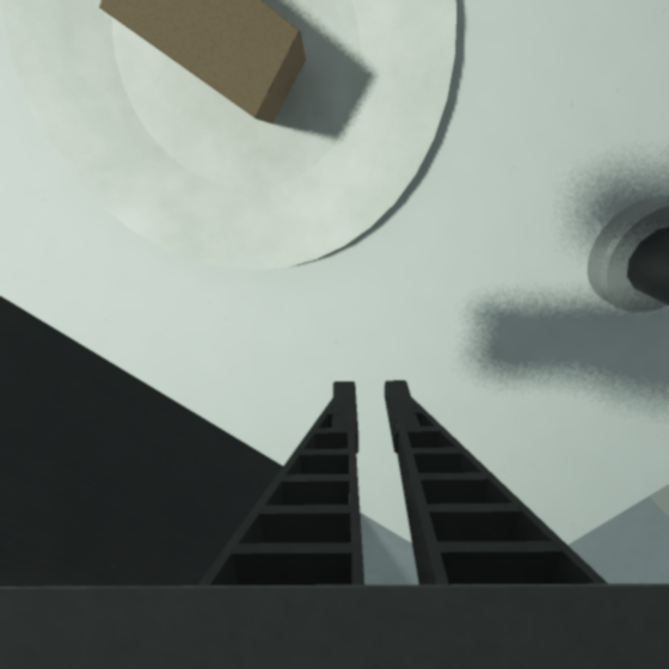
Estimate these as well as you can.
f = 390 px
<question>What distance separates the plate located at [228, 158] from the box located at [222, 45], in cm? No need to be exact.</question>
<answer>They're about 9 centimeters apart.</answer>
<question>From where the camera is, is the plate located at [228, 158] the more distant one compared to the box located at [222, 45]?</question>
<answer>yes</answer>
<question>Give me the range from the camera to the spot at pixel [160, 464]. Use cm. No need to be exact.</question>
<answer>It's roughly 61 centimeters from the lens.</answer>
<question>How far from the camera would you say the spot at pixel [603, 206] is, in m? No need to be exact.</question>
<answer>Depth: 0.30 meters.</answer>
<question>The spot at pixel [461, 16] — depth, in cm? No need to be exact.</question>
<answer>About 25 centimeters.</answer>
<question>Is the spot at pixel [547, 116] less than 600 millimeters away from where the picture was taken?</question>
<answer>yes</answer>
